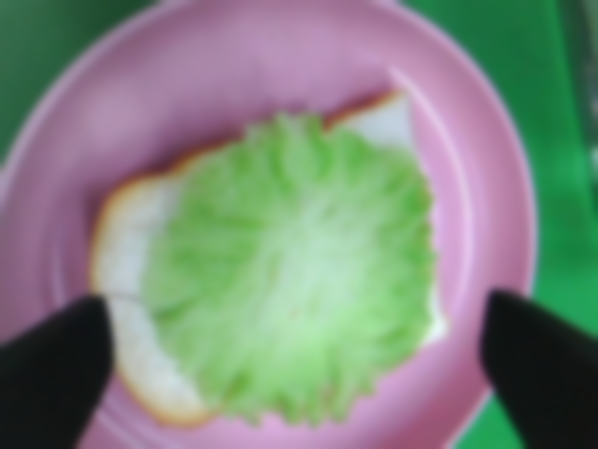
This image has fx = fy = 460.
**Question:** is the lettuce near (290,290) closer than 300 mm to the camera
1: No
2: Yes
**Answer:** 2

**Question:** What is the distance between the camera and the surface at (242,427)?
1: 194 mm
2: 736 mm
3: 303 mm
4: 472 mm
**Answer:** 1

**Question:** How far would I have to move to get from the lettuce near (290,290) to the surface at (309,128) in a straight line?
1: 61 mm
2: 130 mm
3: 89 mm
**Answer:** 1

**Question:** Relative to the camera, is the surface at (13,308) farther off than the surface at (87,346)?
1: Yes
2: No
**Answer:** 1

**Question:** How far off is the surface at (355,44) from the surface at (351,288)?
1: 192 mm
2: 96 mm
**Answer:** 2

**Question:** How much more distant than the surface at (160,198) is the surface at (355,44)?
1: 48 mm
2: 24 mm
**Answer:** 2

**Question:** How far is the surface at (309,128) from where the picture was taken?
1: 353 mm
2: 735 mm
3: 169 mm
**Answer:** 3

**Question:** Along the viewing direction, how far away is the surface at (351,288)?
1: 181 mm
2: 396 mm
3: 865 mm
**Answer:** 1

